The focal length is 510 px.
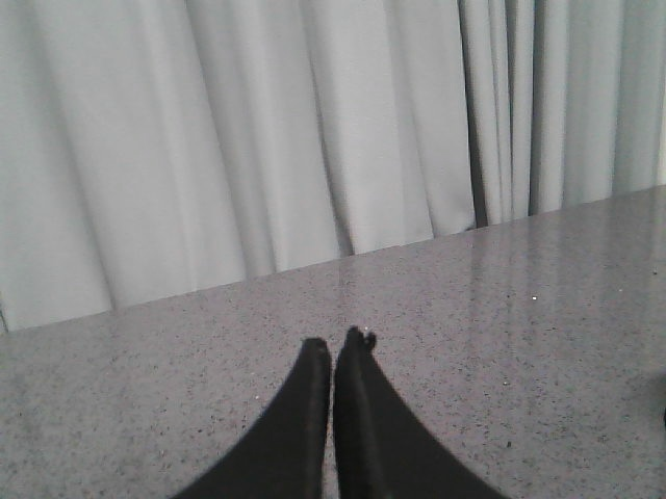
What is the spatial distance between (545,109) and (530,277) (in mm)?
321

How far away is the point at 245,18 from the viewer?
563 mm

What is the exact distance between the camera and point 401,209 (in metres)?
0.710

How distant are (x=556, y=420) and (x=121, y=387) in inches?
13.59

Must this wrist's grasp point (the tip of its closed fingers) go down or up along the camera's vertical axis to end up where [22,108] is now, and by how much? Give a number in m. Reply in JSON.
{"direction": "up", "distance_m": 0.148}

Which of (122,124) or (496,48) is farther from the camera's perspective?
(496,48)

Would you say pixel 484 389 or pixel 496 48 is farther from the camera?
pixel 496 48

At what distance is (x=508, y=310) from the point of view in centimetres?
52.4

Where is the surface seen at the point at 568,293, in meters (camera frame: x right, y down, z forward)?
(0.250, 0.069, 0.551)

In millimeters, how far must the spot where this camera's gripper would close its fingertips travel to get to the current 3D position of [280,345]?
380

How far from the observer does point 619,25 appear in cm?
79.6

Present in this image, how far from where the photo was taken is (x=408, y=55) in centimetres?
69.0

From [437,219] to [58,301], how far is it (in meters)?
0.523

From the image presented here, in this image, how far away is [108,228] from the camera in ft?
1.899

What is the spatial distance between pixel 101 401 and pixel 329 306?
237 mm

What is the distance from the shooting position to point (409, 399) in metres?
0.395

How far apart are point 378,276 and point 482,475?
32.4 cm

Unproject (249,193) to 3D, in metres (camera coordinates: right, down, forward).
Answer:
(-0.105, -0.043, 0.636)

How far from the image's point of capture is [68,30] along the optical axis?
1.702 feet

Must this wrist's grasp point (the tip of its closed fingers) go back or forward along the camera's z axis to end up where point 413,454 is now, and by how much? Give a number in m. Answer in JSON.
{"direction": "back", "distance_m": 0.045}

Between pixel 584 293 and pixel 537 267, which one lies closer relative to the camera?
pixel 584 293

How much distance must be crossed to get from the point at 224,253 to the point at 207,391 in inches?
8.82

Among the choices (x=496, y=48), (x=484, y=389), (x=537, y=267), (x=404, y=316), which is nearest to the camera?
(x=484, y=389)

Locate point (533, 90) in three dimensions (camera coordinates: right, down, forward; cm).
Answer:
(30.3, -21.0, 78.5)

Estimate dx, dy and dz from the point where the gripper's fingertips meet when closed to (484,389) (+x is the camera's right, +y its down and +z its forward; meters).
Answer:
(0.118, 0.092, 0.285)

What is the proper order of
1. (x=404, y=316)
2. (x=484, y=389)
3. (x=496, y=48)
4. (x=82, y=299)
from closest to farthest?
(x=484, y=389) < (x=404, y=316) < (x=82, y=299) < (x=496, y=48)

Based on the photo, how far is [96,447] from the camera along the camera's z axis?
369mm
